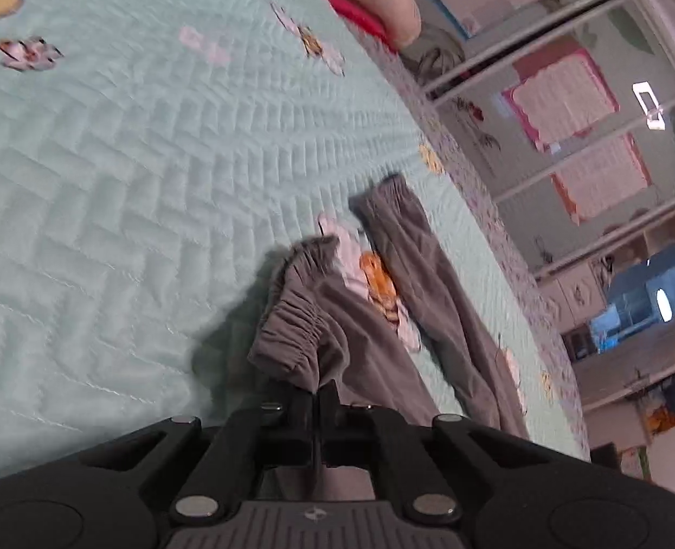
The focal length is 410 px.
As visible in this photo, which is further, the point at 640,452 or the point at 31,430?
the point at 640,452

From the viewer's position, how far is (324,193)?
0.331m

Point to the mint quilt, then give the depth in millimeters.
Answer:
(77, 183), 141 millimeters

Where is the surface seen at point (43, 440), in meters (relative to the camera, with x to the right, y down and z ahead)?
(-0.090, 0.050, 0.092)

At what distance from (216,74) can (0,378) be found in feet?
0.866

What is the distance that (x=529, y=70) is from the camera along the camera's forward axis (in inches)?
78.90

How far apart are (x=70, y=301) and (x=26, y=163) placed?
63 mm

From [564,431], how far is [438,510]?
3.525 ft

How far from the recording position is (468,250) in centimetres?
69.7

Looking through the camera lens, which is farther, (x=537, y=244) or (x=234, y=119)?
(x=537, y=244)

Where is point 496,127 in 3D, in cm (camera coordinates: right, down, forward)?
(97.1, -89.7, 221.0)

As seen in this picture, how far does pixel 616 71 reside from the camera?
1.785 meters

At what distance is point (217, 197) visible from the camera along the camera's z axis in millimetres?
215

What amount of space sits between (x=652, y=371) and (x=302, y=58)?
303.6cm

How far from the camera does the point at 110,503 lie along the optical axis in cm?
5.5

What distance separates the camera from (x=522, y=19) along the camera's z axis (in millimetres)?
1890

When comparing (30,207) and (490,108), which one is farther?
(490,108)

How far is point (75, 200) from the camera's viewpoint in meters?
0.137
